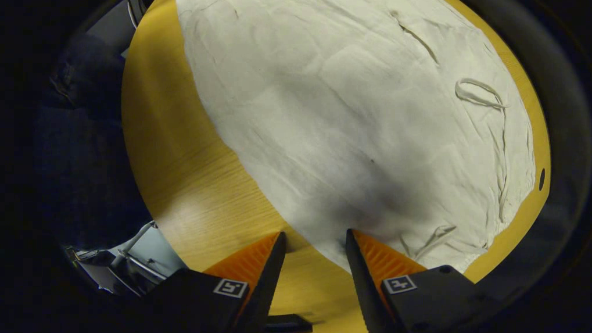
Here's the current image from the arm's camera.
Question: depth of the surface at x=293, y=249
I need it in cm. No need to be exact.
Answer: Depth: 17 centimetres.

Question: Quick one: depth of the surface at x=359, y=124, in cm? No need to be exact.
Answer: That's 14 centimetres.

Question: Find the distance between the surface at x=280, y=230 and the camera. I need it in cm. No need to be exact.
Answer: Its depth is about 16 centimetres.

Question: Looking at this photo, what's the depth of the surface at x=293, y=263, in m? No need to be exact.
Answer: About 0.17 metres from the camera.

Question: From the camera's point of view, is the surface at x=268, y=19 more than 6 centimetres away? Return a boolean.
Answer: True

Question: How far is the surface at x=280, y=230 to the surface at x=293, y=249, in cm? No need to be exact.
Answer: It comes to 3 centimetres.

